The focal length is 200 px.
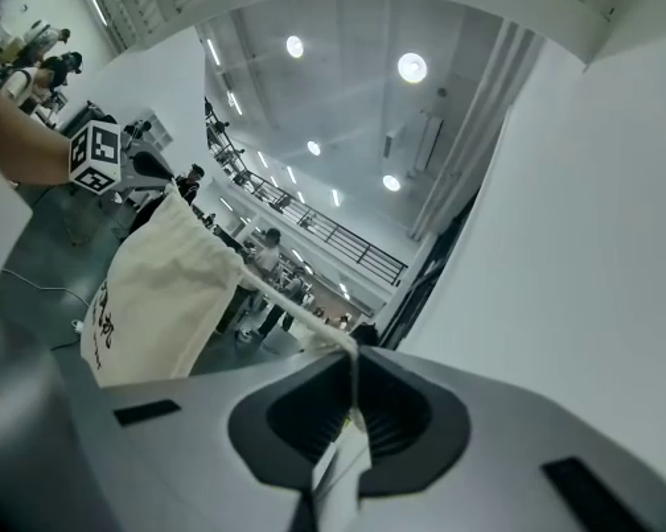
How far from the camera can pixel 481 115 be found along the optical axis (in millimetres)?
2409

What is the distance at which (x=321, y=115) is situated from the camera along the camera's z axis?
5.303 meters

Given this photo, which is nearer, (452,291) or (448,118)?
(452,291)

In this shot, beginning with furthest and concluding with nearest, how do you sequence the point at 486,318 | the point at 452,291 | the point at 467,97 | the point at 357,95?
the point at 357,95 > the point at 467,97 > the point at 452,291 > the point at 486,318

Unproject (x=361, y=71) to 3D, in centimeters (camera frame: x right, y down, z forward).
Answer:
(57.1, -478.0, 354.7)

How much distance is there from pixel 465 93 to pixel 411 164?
8.219ft

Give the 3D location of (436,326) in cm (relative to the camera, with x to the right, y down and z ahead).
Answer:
(49.3, 30.6, 87.7)

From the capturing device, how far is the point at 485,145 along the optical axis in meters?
2.750

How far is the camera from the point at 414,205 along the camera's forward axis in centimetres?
626.3

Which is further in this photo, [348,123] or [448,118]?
[348,123]

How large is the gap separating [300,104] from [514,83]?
598.9 cm

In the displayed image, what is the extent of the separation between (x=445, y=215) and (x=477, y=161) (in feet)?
6.288

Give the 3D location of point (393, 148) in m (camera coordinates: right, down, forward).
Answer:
(1.558, -3.125, 4.576)

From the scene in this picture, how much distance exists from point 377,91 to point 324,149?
2.967 metres

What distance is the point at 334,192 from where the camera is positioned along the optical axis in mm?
7632

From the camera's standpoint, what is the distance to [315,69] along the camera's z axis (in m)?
4.012

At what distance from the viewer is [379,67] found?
10.666ft

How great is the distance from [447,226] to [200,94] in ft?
25.484

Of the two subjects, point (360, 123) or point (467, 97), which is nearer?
point (467, 97)

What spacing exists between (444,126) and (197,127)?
21.501ft

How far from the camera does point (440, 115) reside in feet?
11.431

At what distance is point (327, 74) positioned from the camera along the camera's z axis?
4014 mm

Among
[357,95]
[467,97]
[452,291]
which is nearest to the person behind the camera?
[452,291]
